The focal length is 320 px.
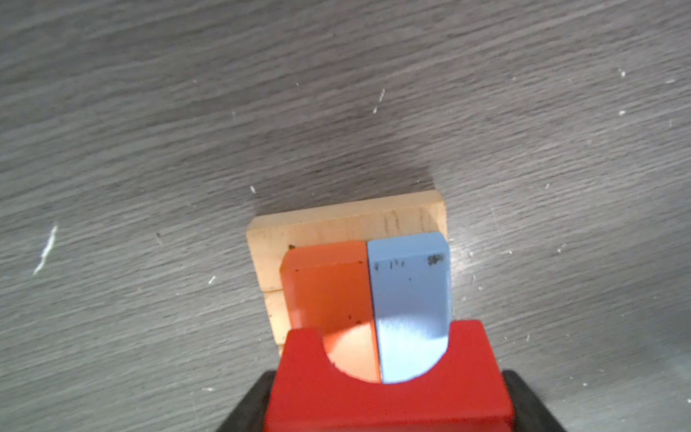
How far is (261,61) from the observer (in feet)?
0.39

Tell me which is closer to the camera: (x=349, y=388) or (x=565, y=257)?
(x=349, y=388)

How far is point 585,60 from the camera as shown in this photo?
11.4 cm

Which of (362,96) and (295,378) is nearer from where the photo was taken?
(295,378)

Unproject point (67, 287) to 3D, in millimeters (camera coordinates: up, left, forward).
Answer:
(-27, 112, 149)

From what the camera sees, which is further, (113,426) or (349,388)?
(113,426)

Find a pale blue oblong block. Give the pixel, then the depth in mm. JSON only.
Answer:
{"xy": [408, 281], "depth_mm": 113}

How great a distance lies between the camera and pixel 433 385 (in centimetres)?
8.2

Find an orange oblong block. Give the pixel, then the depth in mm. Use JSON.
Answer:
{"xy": [329, 286], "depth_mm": 114}

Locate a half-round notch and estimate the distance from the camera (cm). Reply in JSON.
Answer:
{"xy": [388, 360], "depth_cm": 12.5}

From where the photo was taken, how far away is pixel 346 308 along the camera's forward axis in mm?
116

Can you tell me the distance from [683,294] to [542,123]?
12.3cm

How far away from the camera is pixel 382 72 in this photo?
118 millimetres

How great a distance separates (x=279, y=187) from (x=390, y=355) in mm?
75

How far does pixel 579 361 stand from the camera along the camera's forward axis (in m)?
0.16

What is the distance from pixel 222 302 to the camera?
0.496 ft

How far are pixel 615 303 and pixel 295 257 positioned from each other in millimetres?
160

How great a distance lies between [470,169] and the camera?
0.13m

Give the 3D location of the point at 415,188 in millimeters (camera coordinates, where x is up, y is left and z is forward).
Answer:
(11, -30, 132)

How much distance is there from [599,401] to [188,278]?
0.741ft
